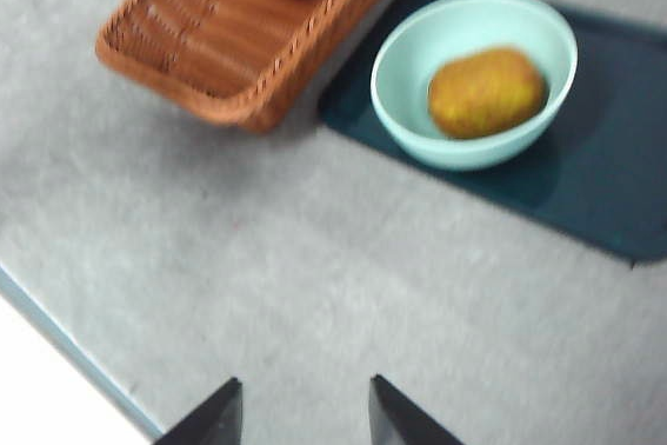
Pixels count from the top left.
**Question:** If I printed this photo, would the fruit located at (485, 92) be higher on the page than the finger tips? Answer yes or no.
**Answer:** Yes

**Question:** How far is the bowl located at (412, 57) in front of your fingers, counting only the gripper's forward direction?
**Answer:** ~295 millimeters

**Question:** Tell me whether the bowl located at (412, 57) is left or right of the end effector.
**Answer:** Right

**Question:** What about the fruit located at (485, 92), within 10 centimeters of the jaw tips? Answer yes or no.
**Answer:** No

